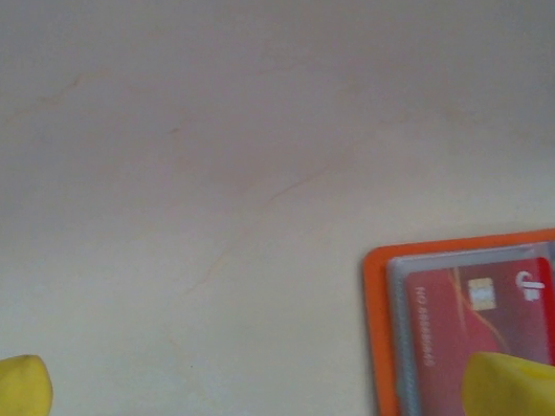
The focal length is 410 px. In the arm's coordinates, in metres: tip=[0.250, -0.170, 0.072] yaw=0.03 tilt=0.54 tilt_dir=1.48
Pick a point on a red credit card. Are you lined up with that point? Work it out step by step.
Red credit card: at (478, 328)
Going straight down, the gripper lands at: (243, 331)
Error right in the image ≈ 0.088 m
Error up in the image ≈ -0.001 m
Image right, in the arm's axes = (cos(yaw), sin(yaw)) = (cos(0.03), sin(0.03)) = (1.000, 0.030)
Image up, in the arm's axes = (-sin(yaw), cos(yaw)) = (-0.030, 1.000)
Move = error right × image right + error up × image up = 0.088 × (1.000, 0.030) + (-0.001) × (-0.030, 1.000) = (0.088, 0.002) m
Target = tip + move = (0.250, -0.170) + (0.088, 0.002) = (0.338, -0.168) m
Length of the move = √(0.088² + 0.002²) = 0.088 m
Lined up (within 0.02 m)? 0.088 ≥ 0.02, so no
